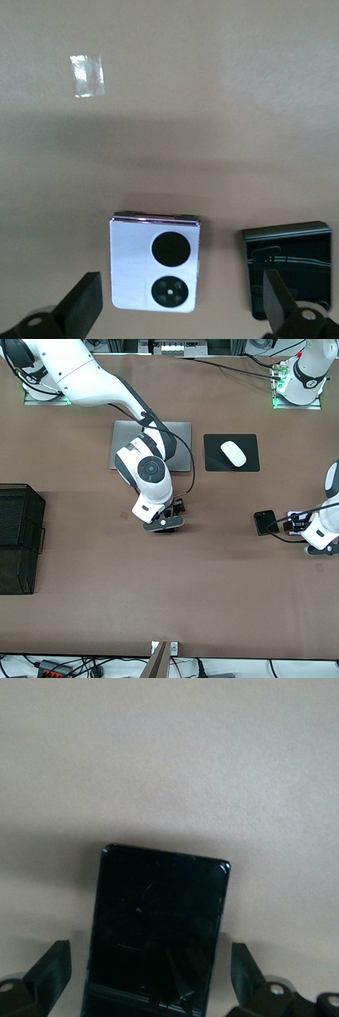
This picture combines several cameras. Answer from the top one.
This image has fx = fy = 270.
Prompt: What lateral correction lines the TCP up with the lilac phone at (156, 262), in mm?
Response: left by 27 mm

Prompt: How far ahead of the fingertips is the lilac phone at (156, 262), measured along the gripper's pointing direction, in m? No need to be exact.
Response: 0.06 m

